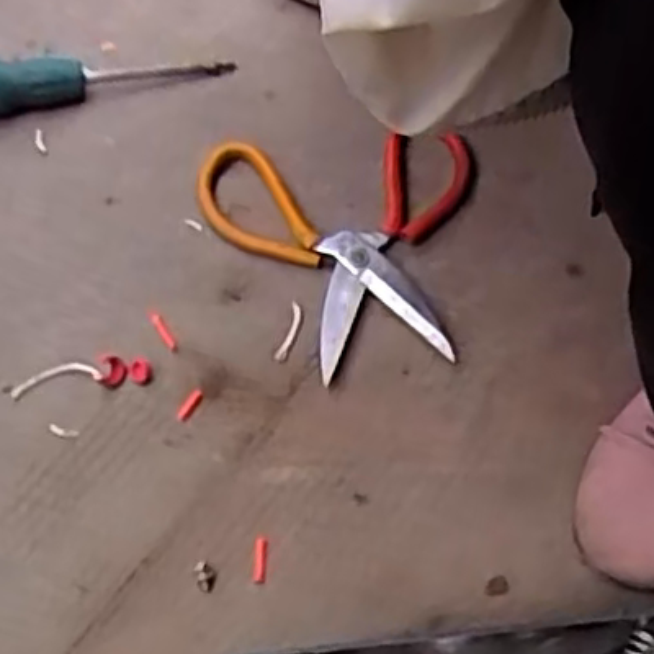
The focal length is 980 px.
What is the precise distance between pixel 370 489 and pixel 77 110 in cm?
32.7

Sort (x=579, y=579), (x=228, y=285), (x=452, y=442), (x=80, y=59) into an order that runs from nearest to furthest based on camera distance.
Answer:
(x=579, y=579) → (x=452, y=442) → (x=228, y=285) → (x=80, y=59)

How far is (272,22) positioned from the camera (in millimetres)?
717

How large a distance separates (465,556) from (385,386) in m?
0.106

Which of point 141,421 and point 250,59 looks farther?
point 250,59

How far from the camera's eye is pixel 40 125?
0.651 metres

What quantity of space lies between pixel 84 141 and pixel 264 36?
0.152 m

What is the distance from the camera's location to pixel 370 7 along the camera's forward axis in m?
0.233

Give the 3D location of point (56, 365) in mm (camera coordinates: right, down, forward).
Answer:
(-152, 22, 557)

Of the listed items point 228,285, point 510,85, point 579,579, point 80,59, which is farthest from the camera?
point 80,59

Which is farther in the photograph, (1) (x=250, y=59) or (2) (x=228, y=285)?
(1) (x=250, y=59)

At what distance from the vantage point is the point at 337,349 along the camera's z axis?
1.804ft

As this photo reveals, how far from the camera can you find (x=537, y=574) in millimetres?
479

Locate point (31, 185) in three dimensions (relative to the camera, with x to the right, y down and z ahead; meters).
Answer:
(-0.184, -0.088, 0.629)

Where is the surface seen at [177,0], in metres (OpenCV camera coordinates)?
(-0.106, -0.231, 0.725)

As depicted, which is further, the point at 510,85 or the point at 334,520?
the point at 334,520

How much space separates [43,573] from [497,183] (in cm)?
35.1

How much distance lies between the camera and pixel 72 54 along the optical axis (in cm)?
69.1

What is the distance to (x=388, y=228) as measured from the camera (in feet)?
1.954

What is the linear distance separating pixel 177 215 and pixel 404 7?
39.9 centimetres

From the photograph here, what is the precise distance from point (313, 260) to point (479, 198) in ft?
0.369

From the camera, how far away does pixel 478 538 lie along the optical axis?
492 millimetres

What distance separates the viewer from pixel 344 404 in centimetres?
53.6
